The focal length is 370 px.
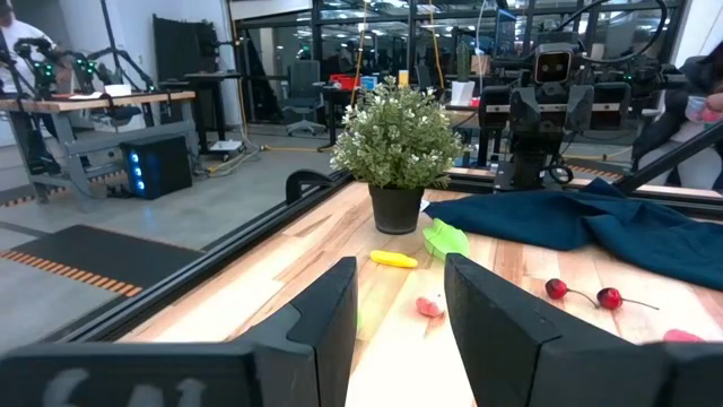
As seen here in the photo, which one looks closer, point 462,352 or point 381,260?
point 462,352

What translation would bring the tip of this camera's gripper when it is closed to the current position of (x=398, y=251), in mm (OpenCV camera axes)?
(36, 43, 408)

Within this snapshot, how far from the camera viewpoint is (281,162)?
422.9cm

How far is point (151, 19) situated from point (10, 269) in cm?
296.1

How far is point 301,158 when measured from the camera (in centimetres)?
426.7

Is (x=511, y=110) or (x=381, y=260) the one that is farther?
(x=511, y=110)

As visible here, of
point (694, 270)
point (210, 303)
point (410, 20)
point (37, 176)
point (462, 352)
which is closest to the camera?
point (462, 352)

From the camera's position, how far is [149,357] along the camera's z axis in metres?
0.035

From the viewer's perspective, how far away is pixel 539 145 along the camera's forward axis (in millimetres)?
667

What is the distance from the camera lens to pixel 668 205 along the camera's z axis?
0.645 meters

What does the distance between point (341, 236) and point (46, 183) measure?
3642 millimetres

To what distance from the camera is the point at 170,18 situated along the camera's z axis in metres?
4.001

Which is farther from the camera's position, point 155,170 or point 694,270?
point 155,170

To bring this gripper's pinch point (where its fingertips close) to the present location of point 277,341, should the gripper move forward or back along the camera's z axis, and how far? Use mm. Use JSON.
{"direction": "back", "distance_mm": 51}

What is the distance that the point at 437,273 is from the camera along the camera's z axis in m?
0.463

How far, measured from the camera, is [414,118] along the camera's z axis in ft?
1.546

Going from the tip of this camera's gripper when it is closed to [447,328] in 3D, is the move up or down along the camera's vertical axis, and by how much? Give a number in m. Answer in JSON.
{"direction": "down", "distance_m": 0.102}

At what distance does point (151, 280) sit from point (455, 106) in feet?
6.517

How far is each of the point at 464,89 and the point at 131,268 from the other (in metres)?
2.254

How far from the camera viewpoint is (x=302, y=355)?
5.1cm

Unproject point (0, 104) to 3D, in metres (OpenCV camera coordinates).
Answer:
(-2.495, -0.702, 2.484)

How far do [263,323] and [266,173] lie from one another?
13.012ft

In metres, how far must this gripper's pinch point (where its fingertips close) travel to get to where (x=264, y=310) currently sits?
0.319

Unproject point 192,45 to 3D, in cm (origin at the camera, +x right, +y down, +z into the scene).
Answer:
(-180.4, -168.7, 379.2)

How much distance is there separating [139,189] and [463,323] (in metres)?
3.635

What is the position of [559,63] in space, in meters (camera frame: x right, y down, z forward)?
(0.274, -0.202, 0.511)

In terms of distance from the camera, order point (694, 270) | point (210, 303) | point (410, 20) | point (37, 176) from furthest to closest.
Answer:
point (410, 20), point (37, 176), point (694, 270), point (210, 303)
